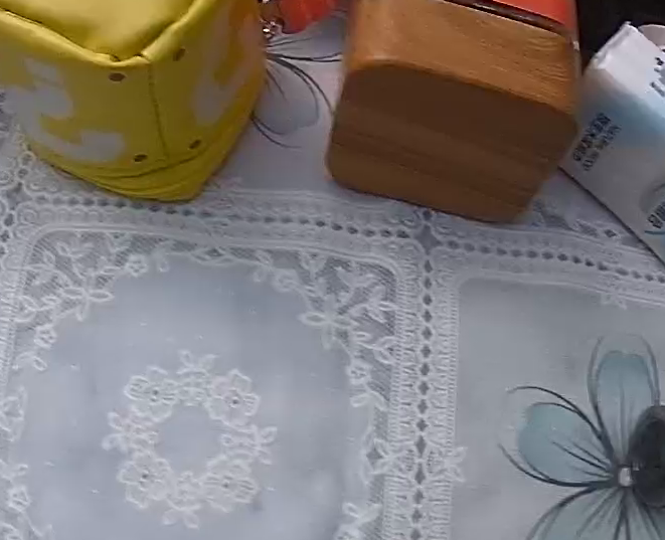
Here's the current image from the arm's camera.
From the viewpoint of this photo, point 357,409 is 20.8 centimetres away.
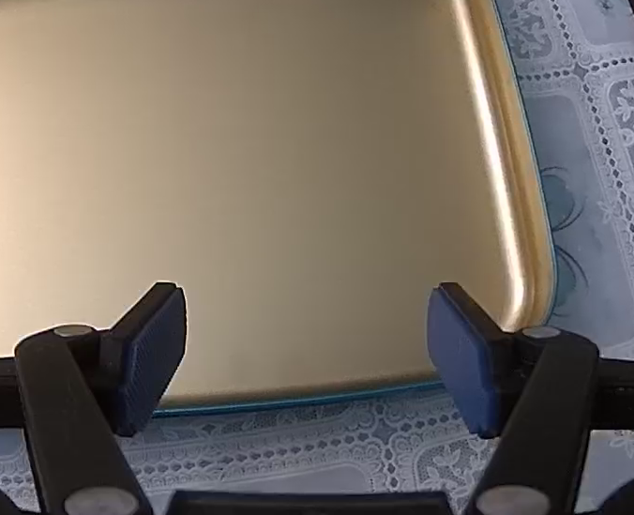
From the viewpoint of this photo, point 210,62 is 29.0 centimetres away.
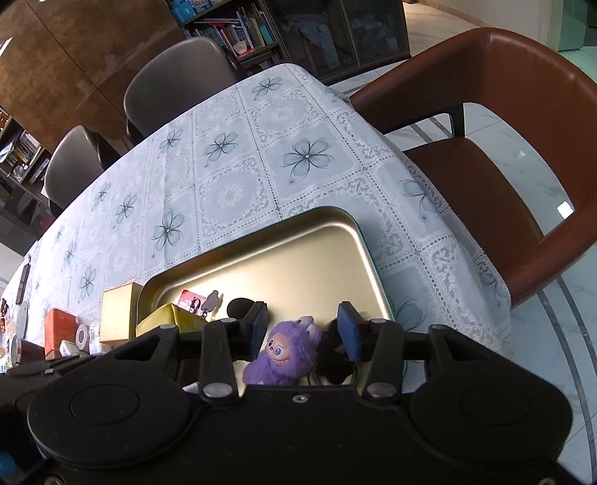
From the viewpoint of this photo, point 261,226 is 36.6 centimetres away.
